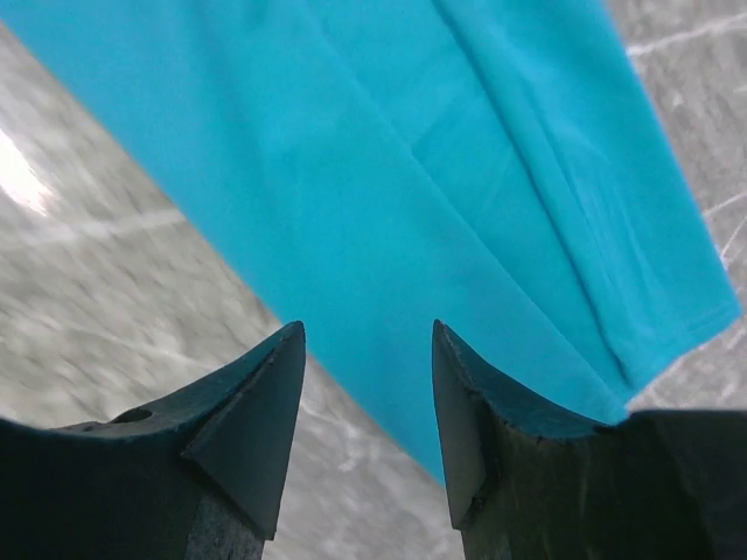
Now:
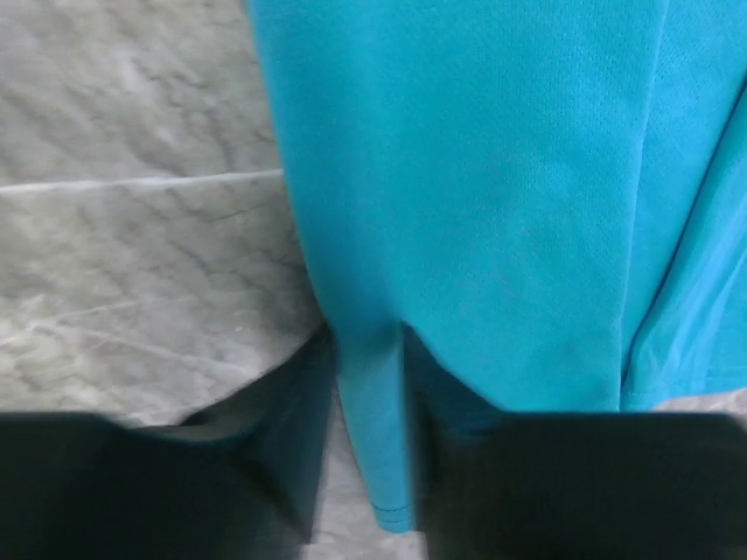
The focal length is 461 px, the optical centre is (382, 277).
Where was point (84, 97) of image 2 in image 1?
[64, 188]
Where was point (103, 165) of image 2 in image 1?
[74, 221]
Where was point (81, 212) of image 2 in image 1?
[63, 248]
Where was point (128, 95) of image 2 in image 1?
[85, 185]
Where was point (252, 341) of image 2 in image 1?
[170, 329]
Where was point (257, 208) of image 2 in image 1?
[159, 238]
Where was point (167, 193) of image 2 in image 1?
[108, 233]
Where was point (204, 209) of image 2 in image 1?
[129, 241]
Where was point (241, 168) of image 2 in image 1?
[146, 216]
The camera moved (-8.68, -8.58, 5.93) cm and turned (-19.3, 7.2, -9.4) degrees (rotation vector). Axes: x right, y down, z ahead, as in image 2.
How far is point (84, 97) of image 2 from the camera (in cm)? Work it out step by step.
Match in image 1: (64, 188)
Lens distortion: small
With the camera's turn undone = (64, 188) rotated by (19.3, -7.2, 9.4) degrees = (-57, -90)
Disparity in y = -90 - 97 = -187 px
Pixels from centre = -90 - 277 = -367 px
Depth = (focal length * move down - pixels from centre * move ahead) / disparity = (461 * (-8.58) - (-367) * 5.93) / (-187) = (-3955.38 - (-2176.31)) / (-187) = -1779.07 / (-187) = 9.5 cm
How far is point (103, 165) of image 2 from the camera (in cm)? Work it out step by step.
Match in image 1: (74, 221)
Lens distortion: small
With the camera's turn undone = (74, 221) rotated by (19.3, -7.2, 9.4) degrees = (-38, -38)
Disparity in y = -38 - 165 = -203 px
Pixels from centre = -38 - 277 = -315 px
Depth = (focal length * move down - pixels from centre * move ahead) / disparity = (461 * (-8.58) - (-315) * 5.93) / (-203) = (-3955.38 - (-1867.95)) / (-203) = -2087.43 / (-203) = 10.3 cm
